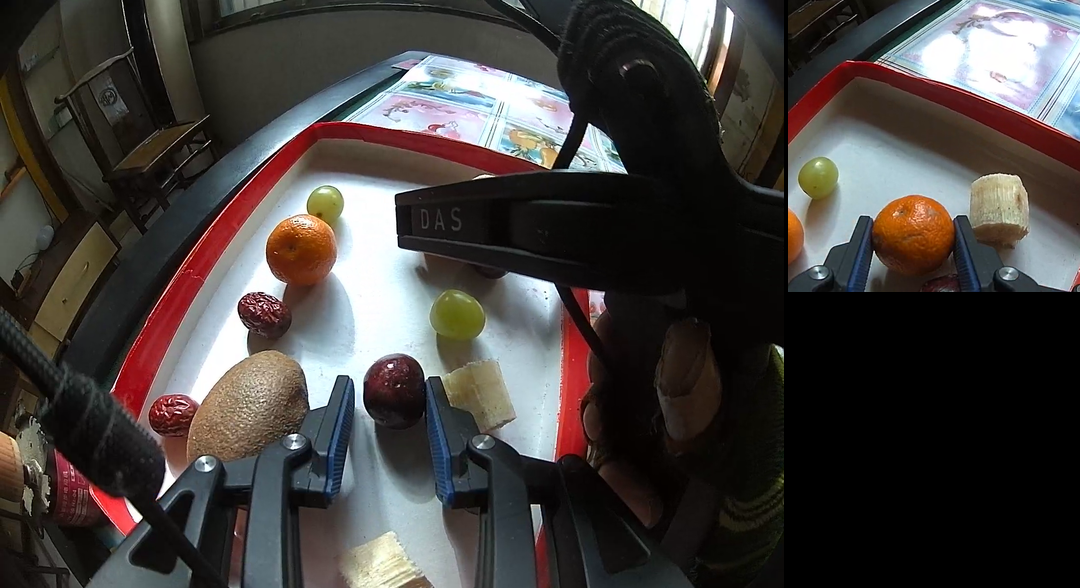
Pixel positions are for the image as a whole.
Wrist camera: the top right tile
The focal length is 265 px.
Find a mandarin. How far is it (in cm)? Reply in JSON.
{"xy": [913, 233], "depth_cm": 10.2}
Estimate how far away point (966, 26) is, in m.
0.233
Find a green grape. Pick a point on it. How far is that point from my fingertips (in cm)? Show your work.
Where the fingertips would meet: at (913, 230), depth: about 12.9 cm
Green grape: at (818, 176), depth: about 14.7 cm
Ahead = object depth - fingertip depth = 14.7 - 12.9 = 1.8 cm
Right of the fingertips: about -5.5 cm
Down from the fingertips: about -2.6 cm
Distance = sqrt(ahead^2 + right^2 + down^2) = sqrt(1.8^2 + (-5.5)^2 + (-2.6)^2) = 6.3 cm
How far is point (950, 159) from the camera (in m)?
0.152
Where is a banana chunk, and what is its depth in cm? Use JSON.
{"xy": [1000, 210], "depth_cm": 10.3}
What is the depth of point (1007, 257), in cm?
11.5
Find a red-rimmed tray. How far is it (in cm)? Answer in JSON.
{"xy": [955, 94], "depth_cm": 14.5}
